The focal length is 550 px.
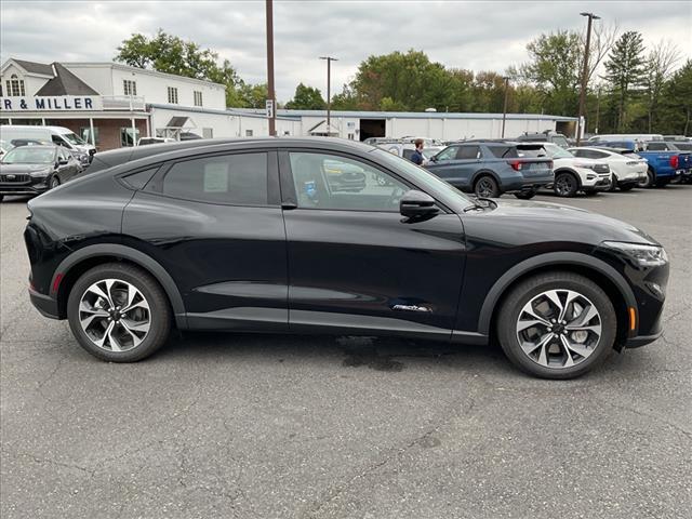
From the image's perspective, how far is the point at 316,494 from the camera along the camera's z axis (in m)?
2.54

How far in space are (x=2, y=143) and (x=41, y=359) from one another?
24.4 m

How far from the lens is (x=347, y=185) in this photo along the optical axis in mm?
3826

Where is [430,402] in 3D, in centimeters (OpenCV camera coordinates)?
(52, 88, 339)

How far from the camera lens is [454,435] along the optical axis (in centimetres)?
303

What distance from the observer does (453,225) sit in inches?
143

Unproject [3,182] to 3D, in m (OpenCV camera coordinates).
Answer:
(-9.17, -2.07, 14.73)

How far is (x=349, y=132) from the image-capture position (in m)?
62.4

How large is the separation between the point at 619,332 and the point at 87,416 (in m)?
3.44

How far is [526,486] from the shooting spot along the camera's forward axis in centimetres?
258

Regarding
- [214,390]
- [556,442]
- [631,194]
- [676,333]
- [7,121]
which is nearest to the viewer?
[556,442]

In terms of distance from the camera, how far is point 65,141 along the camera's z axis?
27.0m

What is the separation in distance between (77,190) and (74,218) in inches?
9.5

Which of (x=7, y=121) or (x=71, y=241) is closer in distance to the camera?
(x=71, y=241)

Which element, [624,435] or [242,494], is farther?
[624,435]

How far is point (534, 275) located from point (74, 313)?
3.28 meters

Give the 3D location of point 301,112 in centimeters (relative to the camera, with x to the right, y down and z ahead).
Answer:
(-506, -1651, 6200)

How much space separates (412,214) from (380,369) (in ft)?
3.70

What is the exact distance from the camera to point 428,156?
22484 mm

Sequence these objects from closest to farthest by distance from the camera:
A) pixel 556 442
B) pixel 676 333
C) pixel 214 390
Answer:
pixel 556 442
pixel 214 390
pixel 676 333

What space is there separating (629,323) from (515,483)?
1577 millimetres

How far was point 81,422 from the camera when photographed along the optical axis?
323cm
